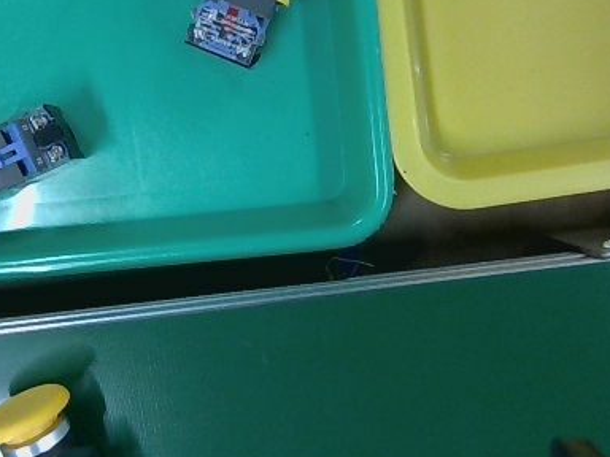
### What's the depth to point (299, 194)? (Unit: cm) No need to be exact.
37 centimetres

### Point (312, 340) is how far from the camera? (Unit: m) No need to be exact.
0.32 metres

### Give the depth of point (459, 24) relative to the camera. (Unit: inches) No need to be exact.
15 inches

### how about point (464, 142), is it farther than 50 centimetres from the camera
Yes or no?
no

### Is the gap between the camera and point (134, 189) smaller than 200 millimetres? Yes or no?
no

